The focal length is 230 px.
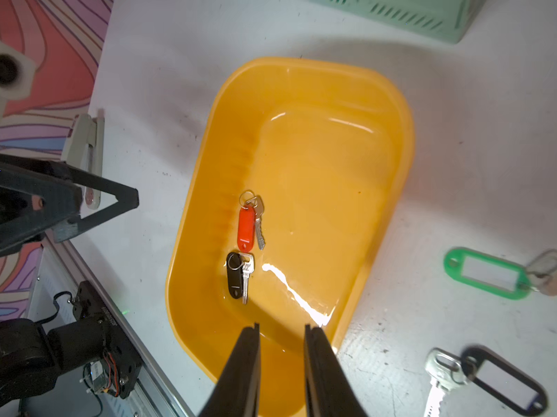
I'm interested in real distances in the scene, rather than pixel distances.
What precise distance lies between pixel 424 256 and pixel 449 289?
0.027m

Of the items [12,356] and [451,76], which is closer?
[451,76]

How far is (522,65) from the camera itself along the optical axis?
0.151 metres

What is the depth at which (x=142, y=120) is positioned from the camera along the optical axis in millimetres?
369

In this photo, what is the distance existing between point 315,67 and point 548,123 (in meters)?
0.155

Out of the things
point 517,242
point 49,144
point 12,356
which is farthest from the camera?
point 49,144

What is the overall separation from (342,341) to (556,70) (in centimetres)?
21.3

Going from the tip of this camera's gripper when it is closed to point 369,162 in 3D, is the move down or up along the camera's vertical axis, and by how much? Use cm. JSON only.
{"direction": "up", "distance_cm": 8.7}

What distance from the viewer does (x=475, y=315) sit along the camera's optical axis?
0.532 ft

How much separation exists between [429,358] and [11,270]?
2.597ft

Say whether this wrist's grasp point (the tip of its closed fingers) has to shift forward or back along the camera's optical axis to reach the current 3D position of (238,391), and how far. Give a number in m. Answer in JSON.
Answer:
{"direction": "back", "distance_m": 0.032}

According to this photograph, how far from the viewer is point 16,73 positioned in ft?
0.610

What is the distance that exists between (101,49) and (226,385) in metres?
0.620

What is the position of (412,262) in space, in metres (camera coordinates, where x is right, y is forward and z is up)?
(0.107, 0.182, -0.040)

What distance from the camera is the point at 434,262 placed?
0.573 ft

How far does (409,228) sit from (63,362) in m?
0.467

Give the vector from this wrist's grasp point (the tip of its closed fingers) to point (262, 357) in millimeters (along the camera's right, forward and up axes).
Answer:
(-20, 142, -90)

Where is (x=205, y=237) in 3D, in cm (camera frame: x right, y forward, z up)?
(-7.6, 24.6, -2.8)

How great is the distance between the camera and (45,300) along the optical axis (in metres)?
0.531

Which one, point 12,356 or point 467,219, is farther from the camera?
point 12,356

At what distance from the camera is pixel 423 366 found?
0.178m

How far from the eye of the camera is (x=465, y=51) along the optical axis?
167 millimetres

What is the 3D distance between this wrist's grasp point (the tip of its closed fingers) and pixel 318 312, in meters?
0.134

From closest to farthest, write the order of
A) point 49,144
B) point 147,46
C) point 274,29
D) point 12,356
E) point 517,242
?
point 517,242 < point 274,29 < point 12,356 < point 147,46 < point 49,144

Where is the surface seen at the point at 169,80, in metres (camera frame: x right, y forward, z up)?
(-0.155, 0.338, 0.170)

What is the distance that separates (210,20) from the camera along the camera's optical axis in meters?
0.299

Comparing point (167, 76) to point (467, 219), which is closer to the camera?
point (467, 219)
